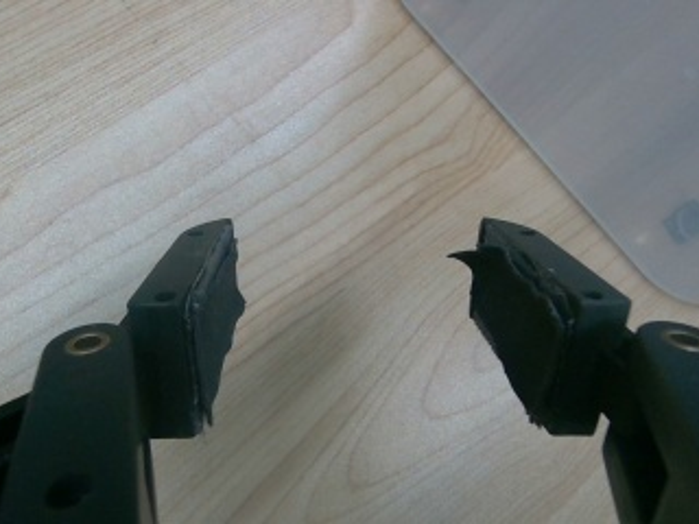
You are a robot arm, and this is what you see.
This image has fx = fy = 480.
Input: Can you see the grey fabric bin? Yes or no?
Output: no
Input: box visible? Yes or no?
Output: yes
